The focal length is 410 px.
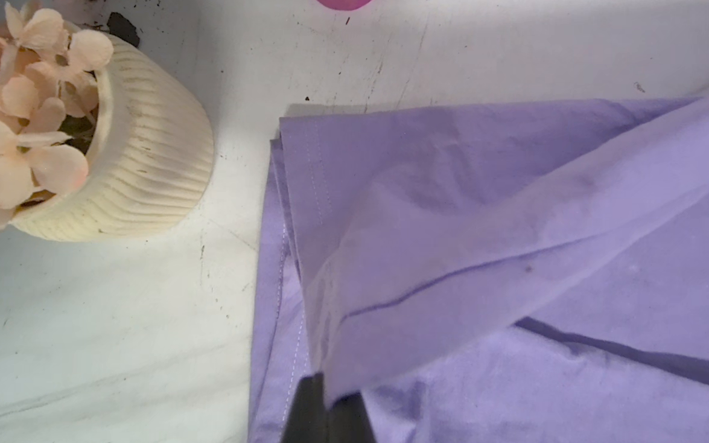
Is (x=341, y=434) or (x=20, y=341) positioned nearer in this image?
(x=341, y=434)

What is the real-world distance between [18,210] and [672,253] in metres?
0.312

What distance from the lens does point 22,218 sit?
0.157 m

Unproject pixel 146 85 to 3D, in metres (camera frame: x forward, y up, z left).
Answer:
(0.180, 0.060, 0.098)

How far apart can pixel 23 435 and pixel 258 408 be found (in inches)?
5.67

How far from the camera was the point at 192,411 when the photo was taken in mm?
240

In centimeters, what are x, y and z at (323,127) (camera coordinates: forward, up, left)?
(23.8, 5.4, 1.9)

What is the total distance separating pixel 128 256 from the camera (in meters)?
0.248

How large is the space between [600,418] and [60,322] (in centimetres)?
30.6

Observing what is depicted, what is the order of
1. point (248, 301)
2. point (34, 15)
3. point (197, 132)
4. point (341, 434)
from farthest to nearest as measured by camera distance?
point (248, 301) > point (197, 132) > point (34, 15) > point (341, 434)

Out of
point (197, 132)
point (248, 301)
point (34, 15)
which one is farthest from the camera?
point (248, 301)

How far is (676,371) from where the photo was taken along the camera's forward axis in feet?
0.737

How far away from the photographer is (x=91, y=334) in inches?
9.68

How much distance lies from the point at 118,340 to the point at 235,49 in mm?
182

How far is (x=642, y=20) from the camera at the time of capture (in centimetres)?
23.7

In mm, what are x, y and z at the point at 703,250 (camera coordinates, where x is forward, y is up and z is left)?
(227, -12, -183)

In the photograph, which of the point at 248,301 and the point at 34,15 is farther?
the point at 248,301

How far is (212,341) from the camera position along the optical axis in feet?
0.793

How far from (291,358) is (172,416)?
3.04 inches

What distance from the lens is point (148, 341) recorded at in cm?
24.4

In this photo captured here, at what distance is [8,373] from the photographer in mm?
248

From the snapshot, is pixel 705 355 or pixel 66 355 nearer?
pixel 705 355

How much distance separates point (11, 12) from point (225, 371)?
19.2 cm
